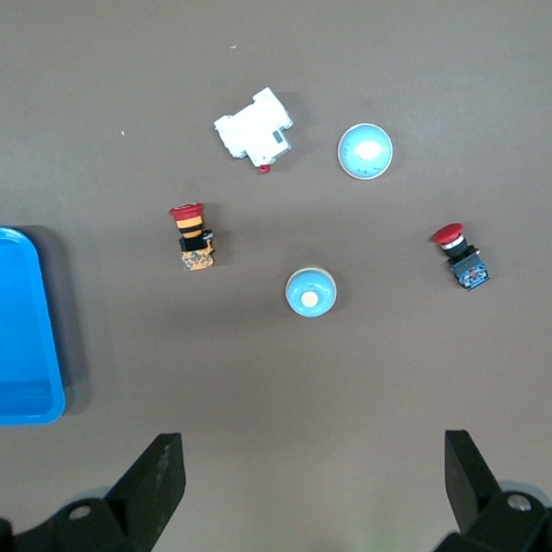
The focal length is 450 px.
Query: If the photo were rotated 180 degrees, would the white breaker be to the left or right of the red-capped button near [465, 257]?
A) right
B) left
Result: A) right
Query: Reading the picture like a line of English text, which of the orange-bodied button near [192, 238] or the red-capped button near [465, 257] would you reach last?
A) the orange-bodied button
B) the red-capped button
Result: B) the red-capped button
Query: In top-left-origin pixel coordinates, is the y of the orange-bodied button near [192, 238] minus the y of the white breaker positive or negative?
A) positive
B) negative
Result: A) positive
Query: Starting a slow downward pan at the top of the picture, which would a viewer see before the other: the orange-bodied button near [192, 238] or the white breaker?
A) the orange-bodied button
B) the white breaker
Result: B) the white breaker
